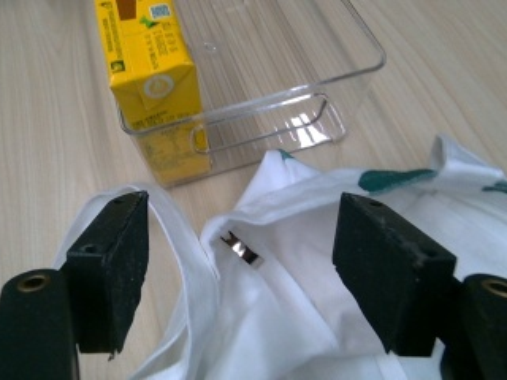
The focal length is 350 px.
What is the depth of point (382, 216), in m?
0.082
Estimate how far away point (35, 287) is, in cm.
6.6
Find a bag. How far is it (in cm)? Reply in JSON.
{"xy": [268, 322], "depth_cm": 18.6}
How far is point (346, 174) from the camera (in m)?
0.198
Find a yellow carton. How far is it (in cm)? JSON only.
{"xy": [149, 60], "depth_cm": 16.0}
